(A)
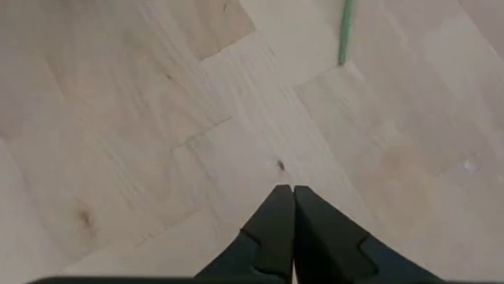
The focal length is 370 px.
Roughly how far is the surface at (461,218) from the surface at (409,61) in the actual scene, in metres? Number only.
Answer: 0.112
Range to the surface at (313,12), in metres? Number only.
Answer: 0.269
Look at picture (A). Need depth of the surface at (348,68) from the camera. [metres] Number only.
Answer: 0.260
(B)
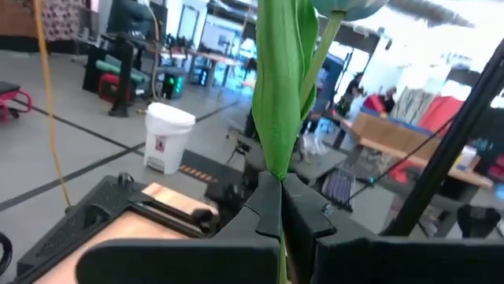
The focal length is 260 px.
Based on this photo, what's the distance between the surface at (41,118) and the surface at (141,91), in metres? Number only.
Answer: 1.646
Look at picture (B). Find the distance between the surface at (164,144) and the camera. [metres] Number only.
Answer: 2.475
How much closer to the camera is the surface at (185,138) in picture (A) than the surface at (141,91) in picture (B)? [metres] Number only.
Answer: 4.000
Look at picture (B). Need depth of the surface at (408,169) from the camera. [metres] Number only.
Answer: 3.089
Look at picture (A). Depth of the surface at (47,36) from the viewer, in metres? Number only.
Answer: 0.266
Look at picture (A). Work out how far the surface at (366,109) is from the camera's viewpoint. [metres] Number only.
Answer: 0.254
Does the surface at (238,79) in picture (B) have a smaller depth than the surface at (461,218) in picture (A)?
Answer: no
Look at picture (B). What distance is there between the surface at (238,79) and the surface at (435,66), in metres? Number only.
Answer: 3.778
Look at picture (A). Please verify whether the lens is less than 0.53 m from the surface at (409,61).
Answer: yes
